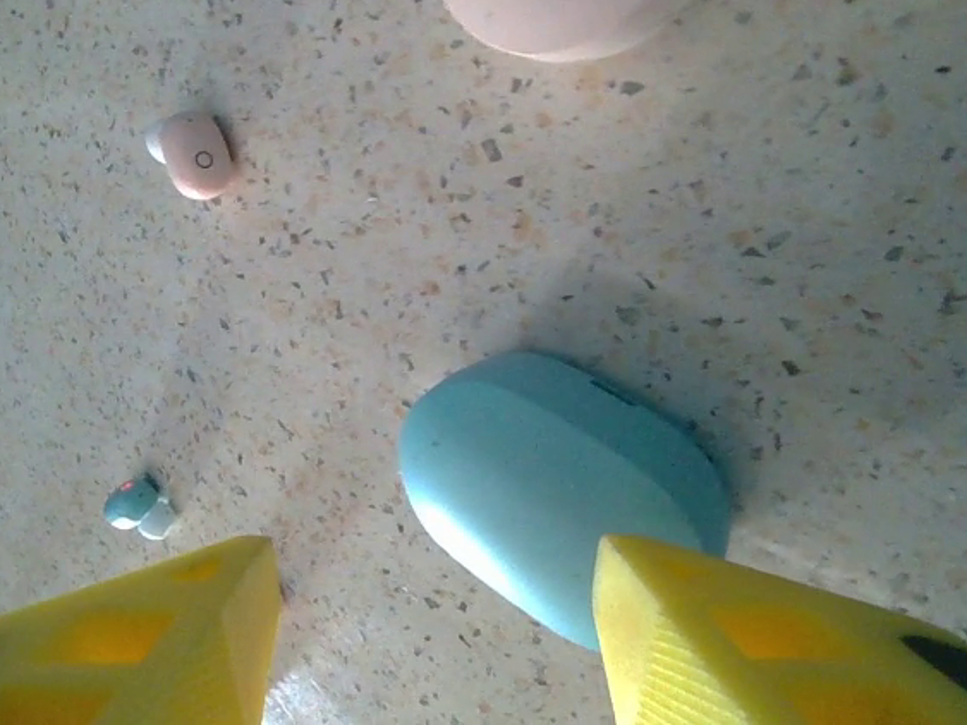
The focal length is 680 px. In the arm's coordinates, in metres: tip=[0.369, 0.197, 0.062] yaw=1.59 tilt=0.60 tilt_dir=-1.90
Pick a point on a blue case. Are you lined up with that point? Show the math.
Blue case: pixel (564, 490)
Spot straight below the gripper: (526, 480)
Gap right in the picture ≈ 0.006 m
Gap up in the picture ≈ -0.001 m
Picture right, in the arm's axes = (cos(yaw), sin(yaw)) = (cos(1.59), sin(1.59)) = (-0.019, 1.000)
Picture up, in the arm's axes = (-sin(yaw), cos(yaw)) = (-1.000, -0.019)
Move = gap right × picture right + gap up × picture up = 0.006 × (-0.019, 1.000) + (-0.001) × (-1.000, -0.019) = (0.001, 0.006) m
Target = tip + move = (0.369, 0.197) + (0.001, 0.006) = (0.370, 0.203) m
Length of the move = √(0.001² + 0.006²) = 0.006 m
Lined up (within 0.02 m)? 0.006 < 0.02, so yes
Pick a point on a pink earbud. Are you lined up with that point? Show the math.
Pink earbud: pixel (194, 157)
Spot straight below the gripper: (526, 480)
Gap right in the picture ≈ -0.093 m
Gap up in the picture ≈ 0.054 m
Picture right, in the arm's axes = (cos(yaw), sin(yaw)) = (cos(1.59), sin(1.59)) = (-0.019, 1.000)
Picture up, in the arm's axes = (-sin(yaw), cos(yaw)) = (-1.000, -0.019)
Move = gap right × picture right + gap up × picture up = -0.093 × (-0.019, 1.000) + 0.054 × (-1.000, -0.019) = (-0.052, -0.094) m
Target = tip + move = (0.369, 0.197) + (-0.052, -0.094) = (0.317, 0.103) m
Length of the move = √((-0.052)² + (-0.094)²) = 0.107 m
Lined up (within 0.02 m)? 0.107 ≥ 0.02, so no
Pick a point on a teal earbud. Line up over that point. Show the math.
Teal earbud: pixel (139, 505)
Spot straight below the gripper: (526, 480)
Gap right in the picture ≈ -0.150 m
Gap up in the picture ≈ -0.062 m
Picture right, in the arm's axes = (cos(yaw), sin(yaw)) = (cos(1.59), sin(1.59)) = (-0.019, 1.000)
Picture up, in the arm's axes = (-sin(yaw), cos(yaw)) = (-1.000, -0.019)
Move = gap right × picture right + gap up × picture up = -0.150 × (-0.019, 1.000) + (-0.062) × (-1.000, -0.019) = (0.065, -0.149) m
Target = tip + move = (0.369, 0.197) + (0.065, -0.149) = (0.434, 0.048) m
Length of the move = √(0.065² + (-0.149)²) = 0.163 m
Lined up before the move (within 0.02 m)? 0.163 ≥ 0.02, so no
